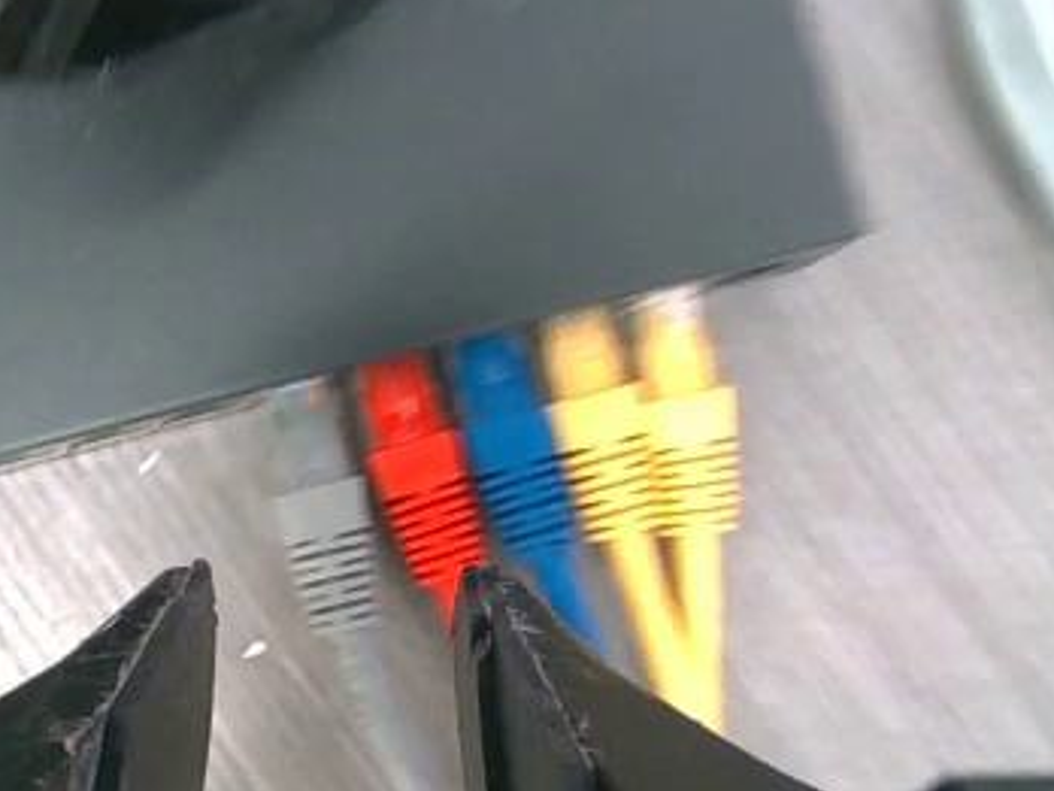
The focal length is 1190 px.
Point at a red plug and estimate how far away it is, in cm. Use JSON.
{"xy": [413, 459], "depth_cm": 17.5}
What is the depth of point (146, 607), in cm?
12.7
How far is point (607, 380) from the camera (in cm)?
17.9
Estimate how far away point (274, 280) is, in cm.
16.9
